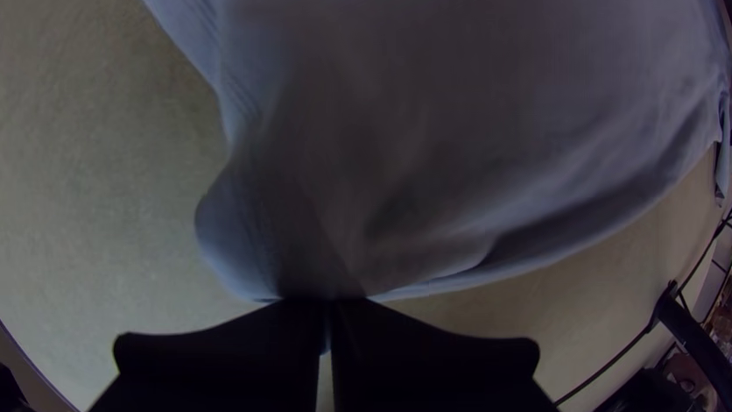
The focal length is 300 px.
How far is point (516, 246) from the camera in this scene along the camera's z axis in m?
0.12

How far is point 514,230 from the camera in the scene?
0.399 feet

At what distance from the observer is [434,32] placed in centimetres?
8.8

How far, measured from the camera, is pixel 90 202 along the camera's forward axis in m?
0.09

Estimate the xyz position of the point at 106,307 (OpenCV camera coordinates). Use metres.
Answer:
(-0.132, 0.053, 0.107)

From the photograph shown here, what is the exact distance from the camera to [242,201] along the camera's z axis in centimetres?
9.4

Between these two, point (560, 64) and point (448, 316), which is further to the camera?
point (448, 316)

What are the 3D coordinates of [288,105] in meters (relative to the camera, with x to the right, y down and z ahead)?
(-0.023, -0.031, 0.088)

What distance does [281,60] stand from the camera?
8.3cm

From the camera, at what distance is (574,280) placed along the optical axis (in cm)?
13.7

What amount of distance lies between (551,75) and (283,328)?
129mm

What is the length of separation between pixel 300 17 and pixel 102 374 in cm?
24.2

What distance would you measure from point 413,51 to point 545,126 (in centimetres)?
6.1

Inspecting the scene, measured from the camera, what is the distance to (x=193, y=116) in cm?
8.8

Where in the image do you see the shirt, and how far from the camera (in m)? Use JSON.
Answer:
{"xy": [450, 131], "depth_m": 0.101}

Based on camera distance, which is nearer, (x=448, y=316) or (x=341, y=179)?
(x=341, y=179)

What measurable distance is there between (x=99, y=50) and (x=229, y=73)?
63 millimetres
